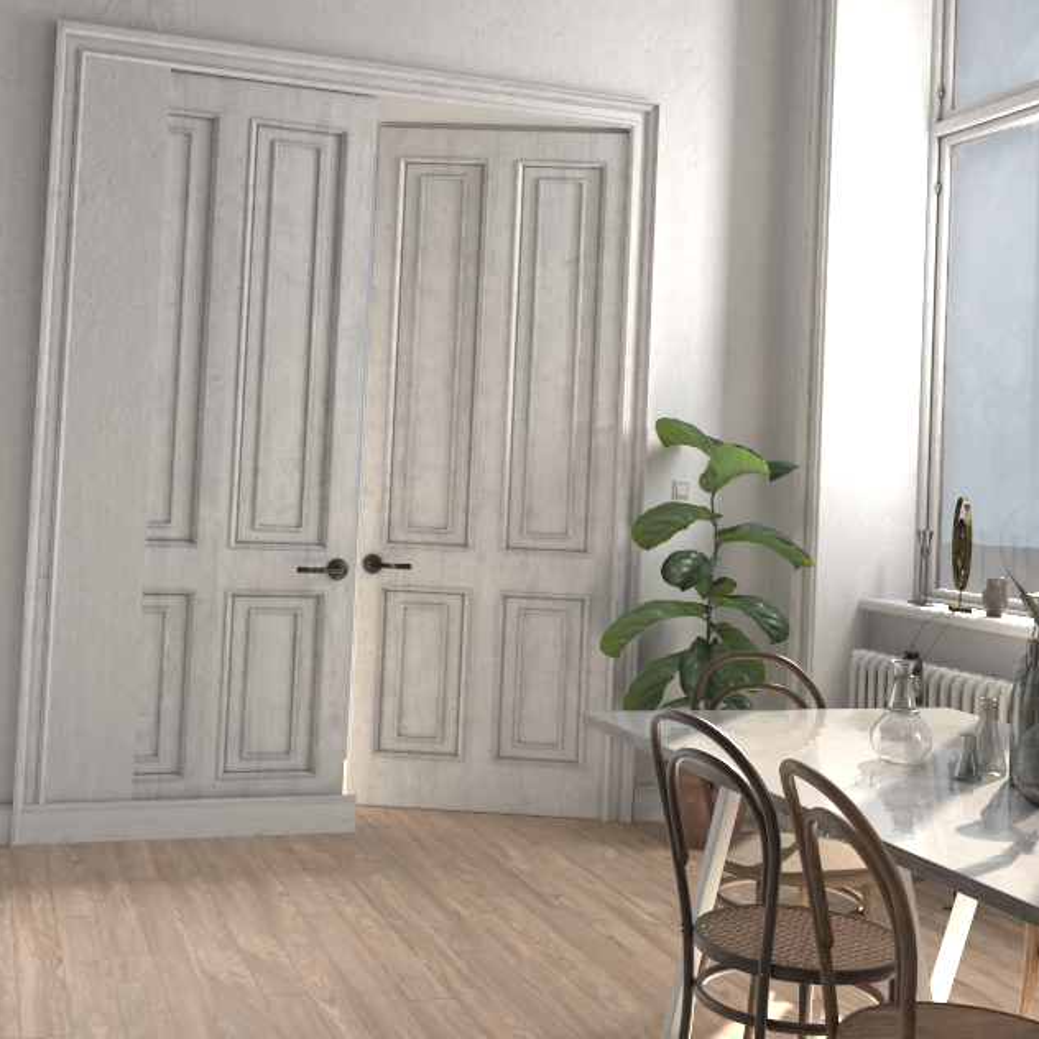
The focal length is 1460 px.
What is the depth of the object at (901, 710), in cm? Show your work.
Edges: (893, 660), (911, 764)
Actual span ≈ 23.3 cm
Apparent span = √((911 - 893)² + (764 - 660)²) = 106 px
Depth = focal length × actual span / apparent span = 1460 × 23.3 / 106 = 320.9 cm
